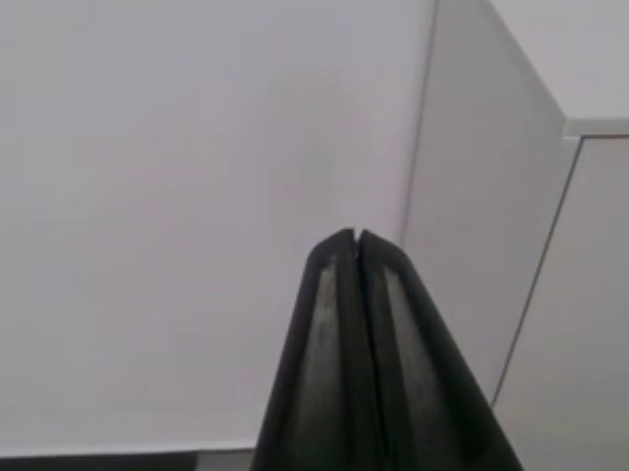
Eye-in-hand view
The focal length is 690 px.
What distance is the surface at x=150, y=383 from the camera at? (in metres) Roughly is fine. 0.81 metres
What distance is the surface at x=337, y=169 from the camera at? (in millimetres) 626 millimetres
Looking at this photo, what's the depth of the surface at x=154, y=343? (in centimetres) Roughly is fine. 76 centimetres
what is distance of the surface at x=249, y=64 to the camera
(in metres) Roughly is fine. 0.56 metres
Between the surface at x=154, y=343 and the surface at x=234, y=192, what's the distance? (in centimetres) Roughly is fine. 23 centimetres
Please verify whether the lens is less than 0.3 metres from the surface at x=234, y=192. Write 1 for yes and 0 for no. 0
